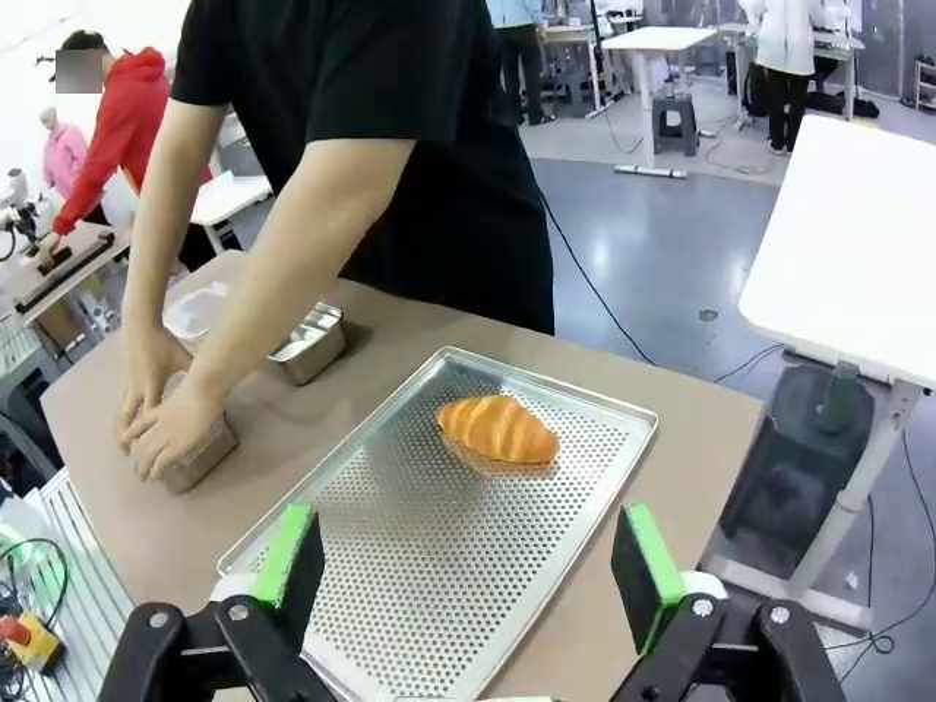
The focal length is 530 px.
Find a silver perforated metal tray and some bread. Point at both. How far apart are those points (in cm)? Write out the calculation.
Silver perforated metal tray: at (454, 544), depth ~ 48.6 cm
Bread: at (492, 424), depth ~ 53.4 cm
Gap across the image ~ 11.7 cm
Depth gap = 53.4 - 48.6 = 4.8 cm
Total distance = sqrt(gap across the image**2 + depth gap**2) = sqrt(11.7**2 + 4.8**2) = 12.6 cm
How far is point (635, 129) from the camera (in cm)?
399.3
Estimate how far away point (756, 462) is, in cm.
111.5
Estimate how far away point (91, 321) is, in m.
1.71
